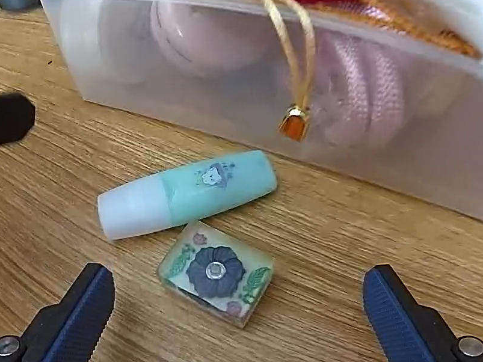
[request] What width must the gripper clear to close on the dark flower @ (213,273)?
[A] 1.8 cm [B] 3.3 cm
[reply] [A]
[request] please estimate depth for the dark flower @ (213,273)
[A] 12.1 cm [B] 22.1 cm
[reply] [A]
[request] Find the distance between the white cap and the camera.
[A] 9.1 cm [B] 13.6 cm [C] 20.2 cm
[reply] [B]
